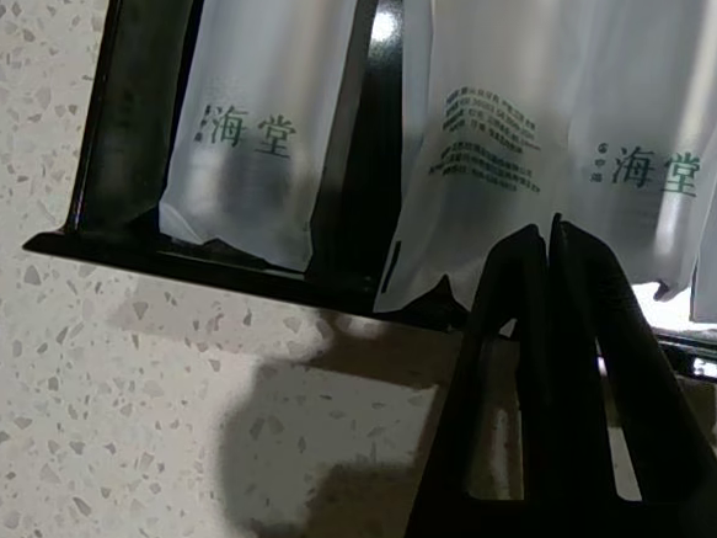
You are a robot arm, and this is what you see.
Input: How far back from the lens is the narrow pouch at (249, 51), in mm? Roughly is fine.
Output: 186
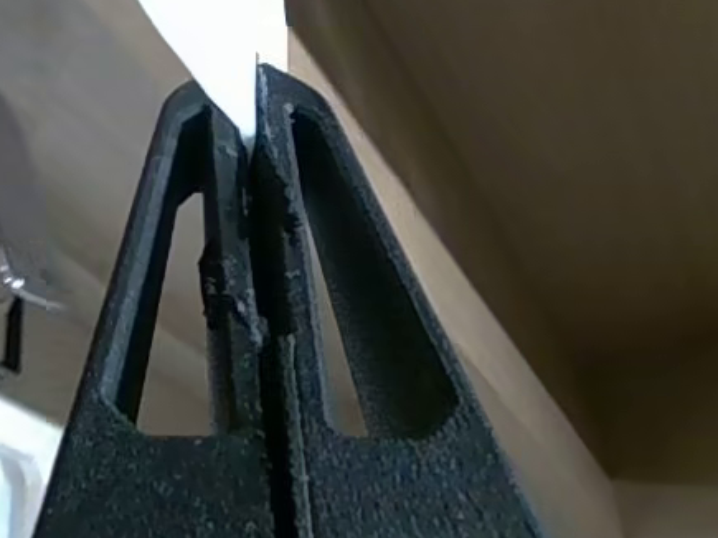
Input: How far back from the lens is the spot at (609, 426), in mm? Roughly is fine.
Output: 870
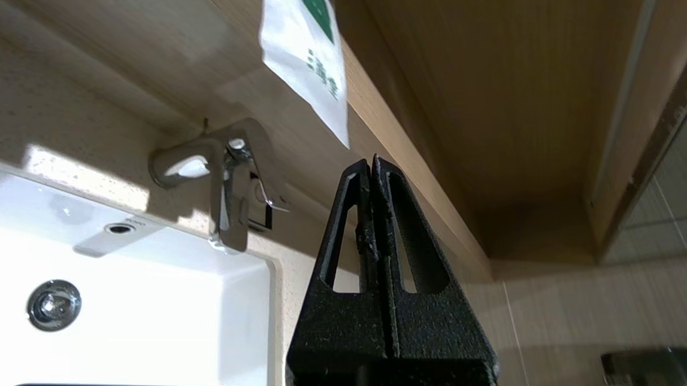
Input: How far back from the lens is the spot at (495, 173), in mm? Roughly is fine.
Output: 652
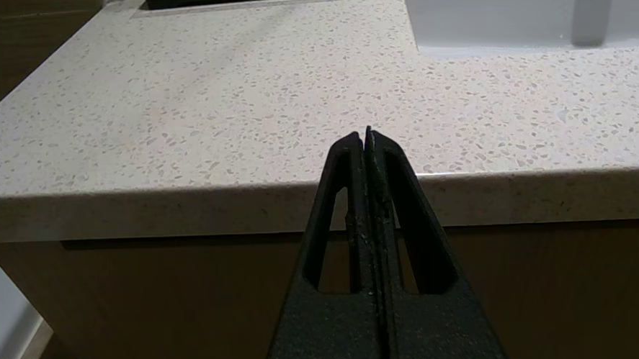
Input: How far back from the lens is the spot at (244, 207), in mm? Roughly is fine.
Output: 260
